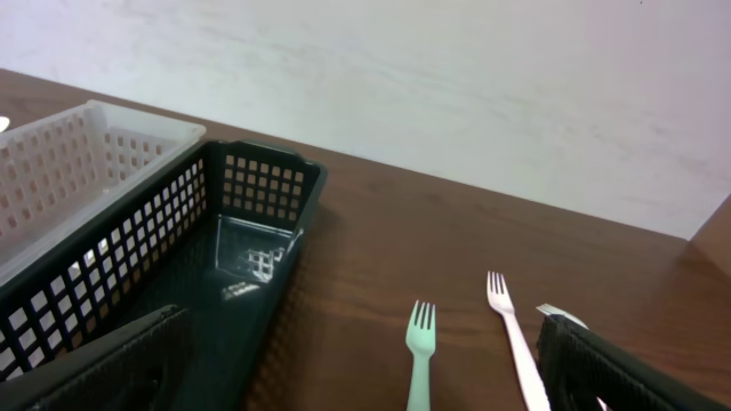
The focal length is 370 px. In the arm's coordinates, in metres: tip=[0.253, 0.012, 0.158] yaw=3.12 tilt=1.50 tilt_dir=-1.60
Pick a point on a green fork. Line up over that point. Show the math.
Green fork: at (422, 354)
Spot straight below the gripper: below the picture
Gap right in the picture ≈ 0.076 m
Gap up in the picture ≈ 0.141 m
Picture right, in the arm's axes = (cos(yaw), sin(yaw)) = (cos(3.12), sin(3.12)) = (-1.000, 0.022)
Picture up, in the arm's axes = (-sin(yaw), cos(yaw)) = (-0.022, -1.000)
Move = gap right · picture right + gap up · picture up = 0.076 · (-1.000, 0.022) + 0.141 · (-0.022, -1.000) = (-0.079, -0.139) m
New position = tip + move = (0.253, 0.012) + (-0.079, -0.139) = (0.174, -0.127) m
Distance to move = √((-0.079)² + (-0.139)²) = 0.160 m
Lined up already (within 0.02 m)? 0.160 ≥ 0.02, so no
